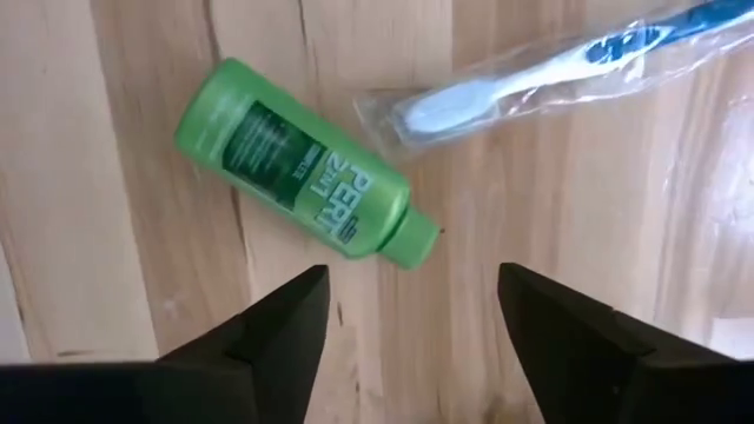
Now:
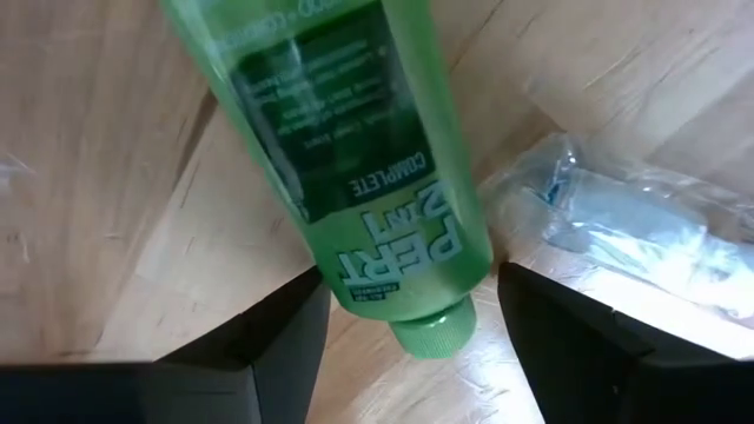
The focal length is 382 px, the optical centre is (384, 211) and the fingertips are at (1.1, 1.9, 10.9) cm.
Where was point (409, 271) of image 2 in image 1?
[353, 205]
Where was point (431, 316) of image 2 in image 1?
[397, 224]
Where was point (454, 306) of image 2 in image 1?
[406, 208]
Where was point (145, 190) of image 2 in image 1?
[231, 254]
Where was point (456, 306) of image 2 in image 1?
[407, 207]
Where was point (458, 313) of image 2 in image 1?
[412, 209]
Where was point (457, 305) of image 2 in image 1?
[407, 206]
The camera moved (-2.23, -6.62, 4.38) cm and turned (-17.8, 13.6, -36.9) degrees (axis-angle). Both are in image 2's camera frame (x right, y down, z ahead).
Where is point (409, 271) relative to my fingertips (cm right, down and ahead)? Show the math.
Match in image 1: (353, 205)
Lens distortion: small
Without the rotation = (353, 205) rotated by (17.8, -13.6, 36.9) degrees = (310, 36)
Disparity in y = 36 - 271 = -235 px
Pixels from centre = 36 - 211 = -175 px
Depth = (focal length · move down - pixels from centre · move ahead) / disparity = (382 · (-6.62) - (-175) · 4.38) / (-235) = (-2528.84 - (-766.5)) / (-235) = -1762.34 / (-235) = 7.5 cm
Right of the camera = (x - centre x) · depth / focal length = (409 - 384) · 7.5 / 382 = 0.5 cm
Down from the camera = (y - centre y) · depth / focal length = (271 - 211) · 7.5 / 382 = 1.2 cm
Offset = (right, down, depth) - fingertips = (0.5, 1.2, 7.5) - (1.1, 1.9, 10.9) = (-0.6, -0.7, -3.4) cm
Between the fingers? no
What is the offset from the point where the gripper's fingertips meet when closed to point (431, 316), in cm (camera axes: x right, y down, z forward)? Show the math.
Match in image 1: (397, 224)
Lens distortion: small
Without the rotation = (397, 224) rotated by (17.8, -13.6, 36.9) degrees = (338, 85)
Disparity in y = 85 - 316 = -231 px
Pixels from centre = 85 - 211 = -126 px
Depth = (focal length · move down - pixels from centre · move ahead) / disparity = (382 · (-6.62) - (-126) · 4.38) / (-231) = (-2528.84 - (-551.88)) / (-231) = -1976.96 / (-231) = 8.6 cm
Right of the camera = (x - centre x) · depth / focal length = (431 - 384) · 8.6 / 382 = 1.1 cm
Down from the camera = (y - centre y) · depth / focal length = (316 - 211) · 8.6 / 382 = 2.4 cm
Offset = (right, down, depth) - fingertips = (1.1, 2.4, 8.6) - (1.1, 1.9, 10.9) = (0.0, 0.5, -2.3) cm
Between the fingers? yes
